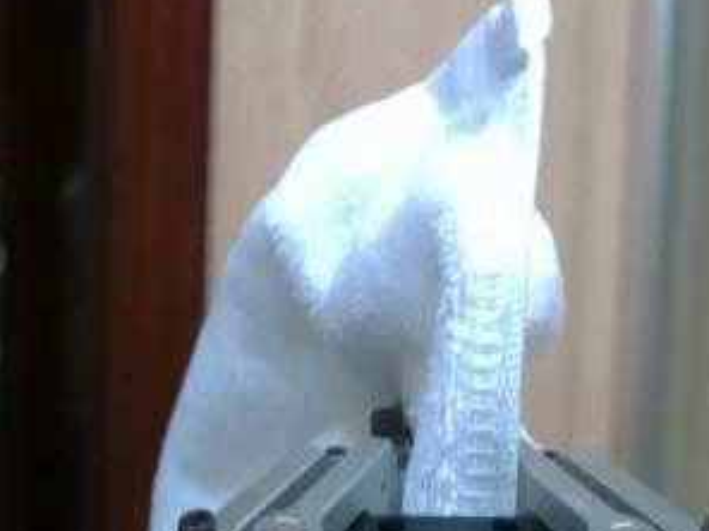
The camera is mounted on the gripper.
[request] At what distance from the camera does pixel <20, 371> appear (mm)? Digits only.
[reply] 552
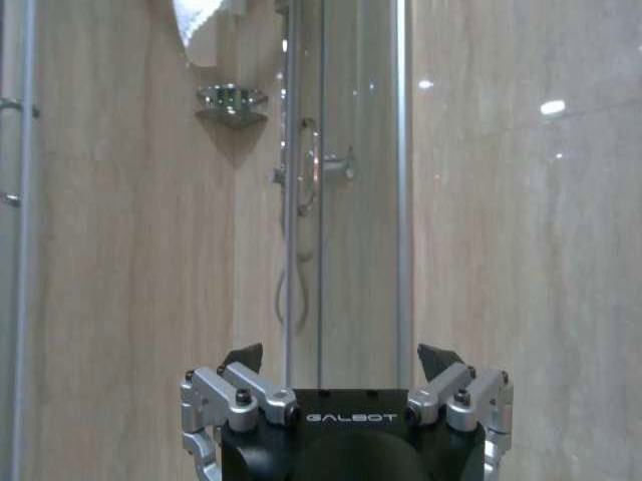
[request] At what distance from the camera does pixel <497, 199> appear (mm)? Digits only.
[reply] 802
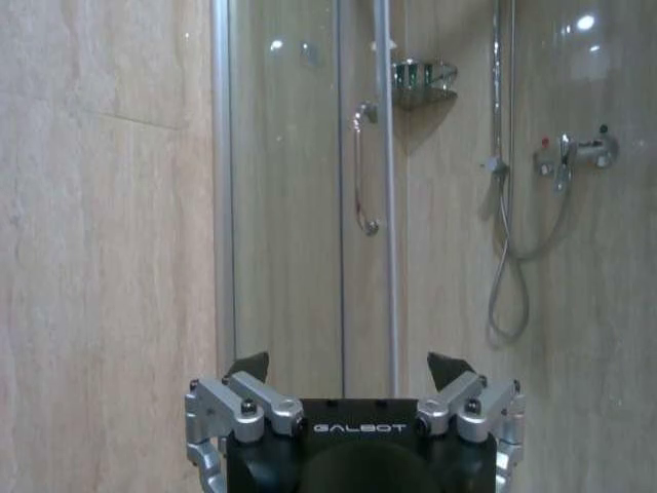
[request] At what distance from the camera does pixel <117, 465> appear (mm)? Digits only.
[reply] 654
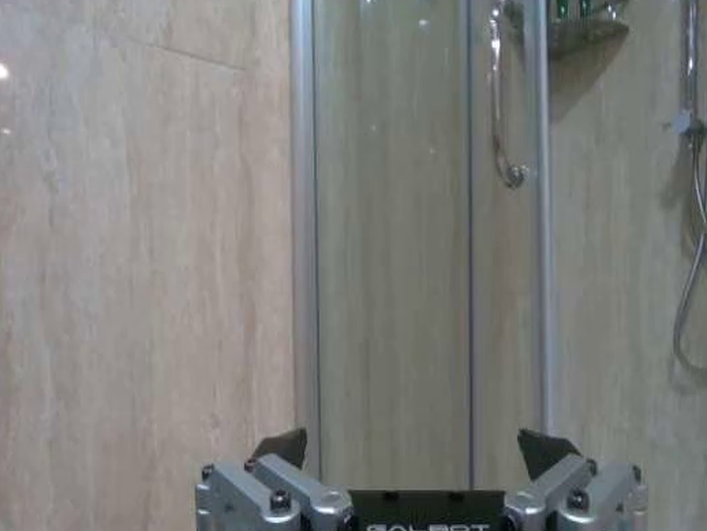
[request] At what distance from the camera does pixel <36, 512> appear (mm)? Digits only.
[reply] 598
